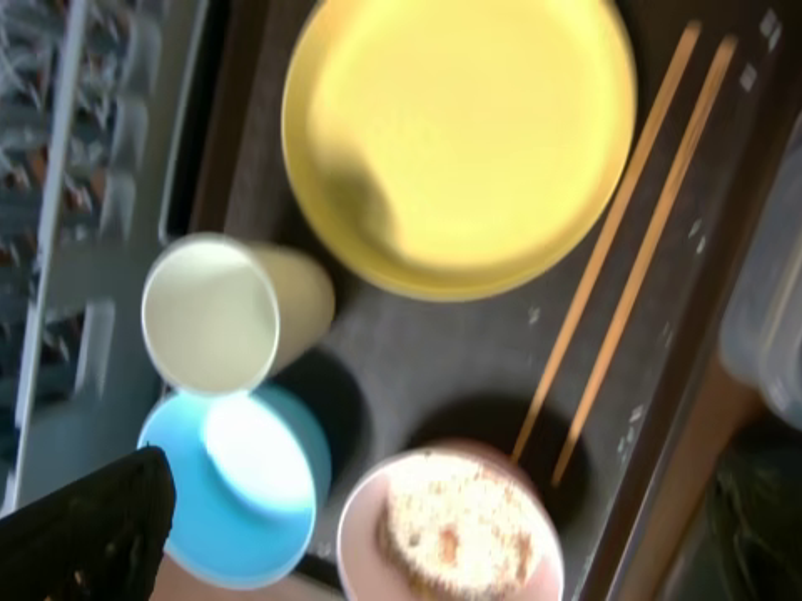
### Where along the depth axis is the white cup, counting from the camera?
~31.0 cm

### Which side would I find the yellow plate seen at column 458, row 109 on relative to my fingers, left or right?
right

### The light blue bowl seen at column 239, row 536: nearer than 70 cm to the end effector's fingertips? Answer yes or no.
yes

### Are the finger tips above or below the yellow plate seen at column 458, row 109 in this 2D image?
below

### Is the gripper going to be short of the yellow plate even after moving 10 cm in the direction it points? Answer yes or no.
yes

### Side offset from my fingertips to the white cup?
left by 11.2 cm

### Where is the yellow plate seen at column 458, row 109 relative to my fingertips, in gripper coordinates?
right by 1.2 cm; up by 4.2 cm; forward by 23.9 cm

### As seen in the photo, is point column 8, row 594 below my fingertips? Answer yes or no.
yes

